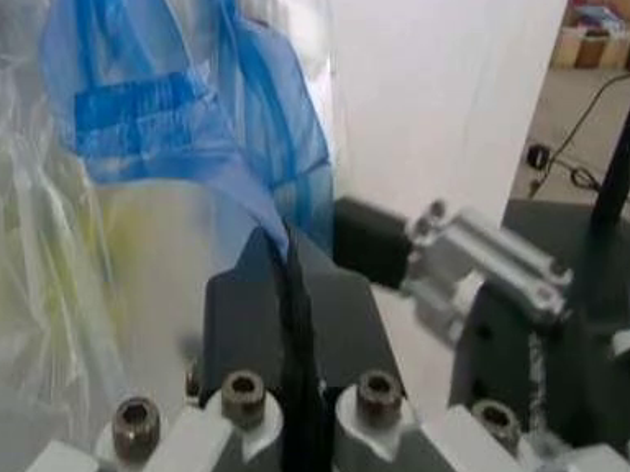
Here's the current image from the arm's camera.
If I'm looking through this camera, how far away is the point at (538, 179)?
1) 190.2 cm 2) 117.9 cm
Answer: 1) 190.2 cm
quick check: the point at (338, 412) or the point at (486, 374) closer to cam?
1) the point at (338, 412) 2) the point at (486, 374)
Answer: 1) the point at (338, 412)
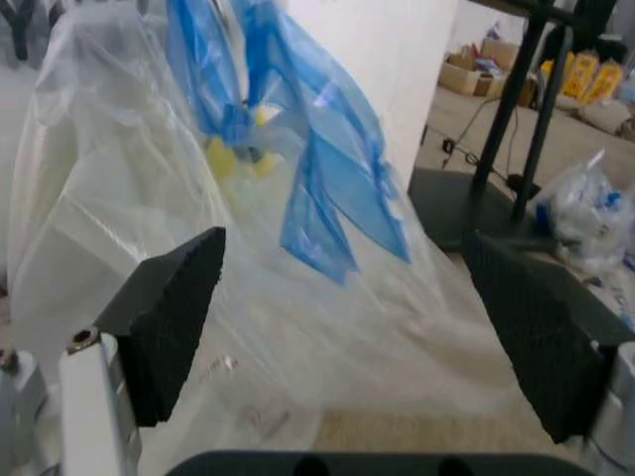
If I'm looking through this camera, how far away is the point at (51, 30)?
1) 20.8 cm 2) 38.4 cm
Answer: 1) 20.8 cm
quick check: the point at (477, 399) or the point at (364, 78) closer to cam?
1) the point at (364, 78) 2) the point at (477, 399)
Answer: 1) the point at (364, 78)
